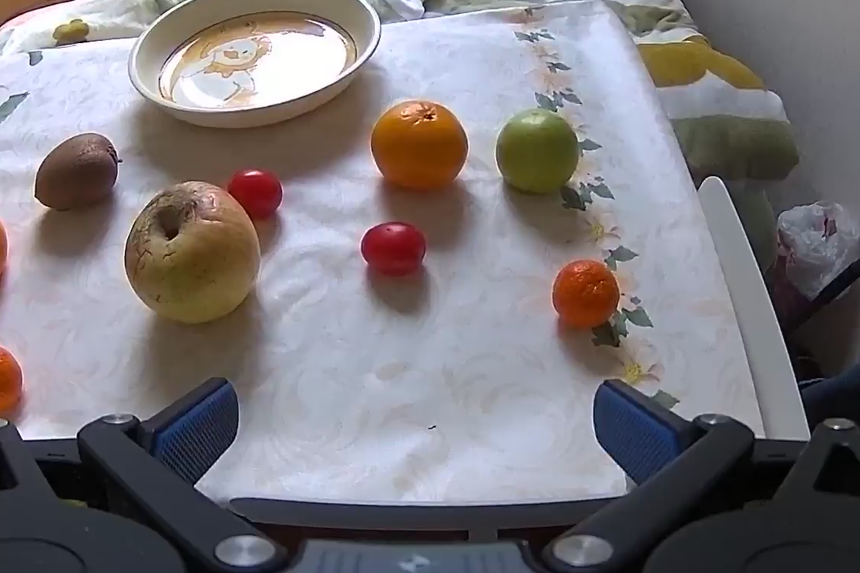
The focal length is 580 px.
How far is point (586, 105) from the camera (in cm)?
41.5
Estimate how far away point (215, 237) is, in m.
0.257
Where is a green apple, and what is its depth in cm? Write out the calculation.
Location: (539, 145)
Edges: (537, 108), (537, 192)
Size in pixels = 192 - 108 = 84 px
Physical size ≈ 5.1 cm
Distance = focal length · physical size / size in pixels = 580 · 5.1 / 84 = 35.2 cm
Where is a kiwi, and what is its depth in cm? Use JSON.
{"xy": [76, 176], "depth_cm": 31.6}
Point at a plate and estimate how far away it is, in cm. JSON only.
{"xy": [260, 51], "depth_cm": 43.9}
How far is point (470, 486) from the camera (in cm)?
24.3
